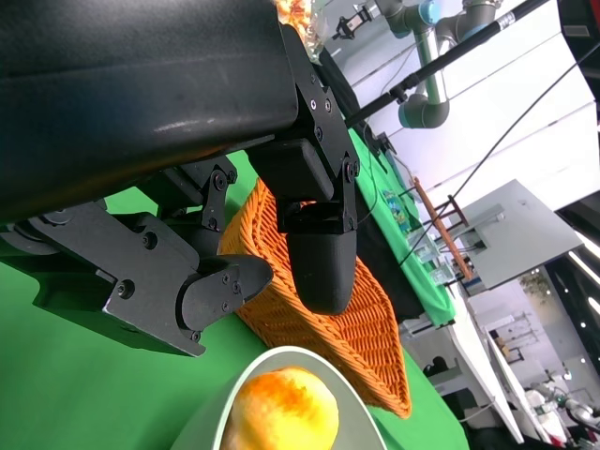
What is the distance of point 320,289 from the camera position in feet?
0.537

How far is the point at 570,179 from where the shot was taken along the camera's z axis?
195.5 centimetres

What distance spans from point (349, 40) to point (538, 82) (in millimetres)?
1023

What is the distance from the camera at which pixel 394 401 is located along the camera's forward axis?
14.94 inches

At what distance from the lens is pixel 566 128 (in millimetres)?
1817

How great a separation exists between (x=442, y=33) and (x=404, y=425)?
149.4 centimetres

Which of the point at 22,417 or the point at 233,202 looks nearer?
the point at 22,417

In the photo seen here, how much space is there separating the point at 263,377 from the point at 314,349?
0.158m

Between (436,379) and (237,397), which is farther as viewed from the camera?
(436,379)

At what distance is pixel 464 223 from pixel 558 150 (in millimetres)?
1051

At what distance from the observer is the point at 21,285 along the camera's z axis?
0.216 metres

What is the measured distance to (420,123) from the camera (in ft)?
4.831

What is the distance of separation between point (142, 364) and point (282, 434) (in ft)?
0.416

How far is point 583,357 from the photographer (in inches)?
191.89

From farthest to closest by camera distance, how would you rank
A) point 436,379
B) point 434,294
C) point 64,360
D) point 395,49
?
point 395,49, point 436,379, point 434,294, point 64,360

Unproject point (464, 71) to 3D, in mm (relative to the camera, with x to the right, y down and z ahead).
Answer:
(778, -760, 1788)

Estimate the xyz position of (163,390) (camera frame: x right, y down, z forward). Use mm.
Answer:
(-104, 119, 263)

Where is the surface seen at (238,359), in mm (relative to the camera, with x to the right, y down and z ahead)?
(-64, 126, 343)

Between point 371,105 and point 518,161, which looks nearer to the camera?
point 371,105

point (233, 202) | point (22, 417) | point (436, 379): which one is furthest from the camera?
point (436, 379)

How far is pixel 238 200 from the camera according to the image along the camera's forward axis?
484mm

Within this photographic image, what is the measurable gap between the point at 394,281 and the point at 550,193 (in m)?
1.496

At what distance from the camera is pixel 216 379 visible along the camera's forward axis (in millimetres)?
308
